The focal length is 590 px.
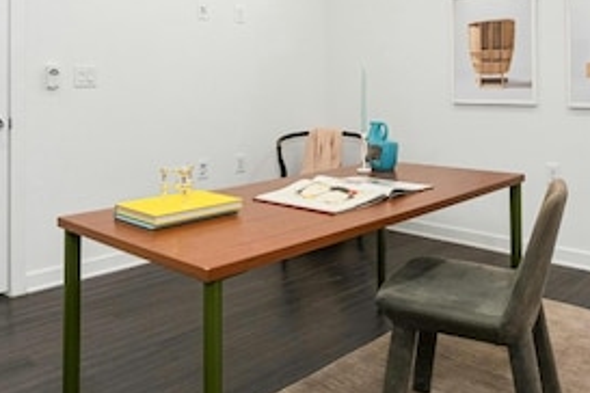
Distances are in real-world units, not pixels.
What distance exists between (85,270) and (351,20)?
262 cm

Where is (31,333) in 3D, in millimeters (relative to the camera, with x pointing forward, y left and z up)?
(2980, 1183, -592)

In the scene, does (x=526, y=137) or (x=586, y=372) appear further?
(x=526, y=137)

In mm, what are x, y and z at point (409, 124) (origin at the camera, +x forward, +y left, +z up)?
(4320, -865, 555)

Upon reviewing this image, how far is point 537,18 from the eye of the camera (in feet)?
11.4

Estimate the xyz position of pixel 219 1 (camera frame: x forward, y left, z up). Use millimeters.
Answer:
(4095, 527, 1399)

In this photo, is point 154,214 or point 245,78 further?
point 245,78

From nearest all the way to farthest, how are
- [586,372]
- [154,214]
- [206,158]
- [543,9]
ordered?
[154,214] → [586,372] → [543,9] → [206,158]

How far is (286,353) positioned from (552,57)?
7.73 ft

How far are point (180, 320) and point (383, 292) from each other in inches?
57.1

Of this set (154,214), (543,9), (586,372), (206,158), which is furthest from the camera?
(206,158)

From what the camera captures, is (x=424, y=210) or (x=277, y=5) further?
(x=277, y=5)

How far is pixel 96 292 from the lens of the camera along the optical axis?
350cm

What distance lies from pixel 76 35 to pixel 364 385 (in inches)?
100

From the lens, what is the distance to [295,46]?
4607mm

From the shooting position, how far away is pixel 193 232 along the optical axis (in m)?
1.66

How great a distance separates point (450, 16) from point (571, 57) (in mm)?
927

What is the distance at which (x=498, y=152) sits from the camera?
3835 mm

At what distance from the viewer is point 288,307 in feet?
10.2

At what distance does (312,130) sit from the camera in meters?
4.36

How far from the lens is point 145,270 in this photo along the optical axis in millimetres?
3844

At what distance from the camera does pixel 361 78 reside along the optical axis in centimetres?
456

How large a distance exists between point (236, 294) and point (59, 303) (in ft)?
3.02
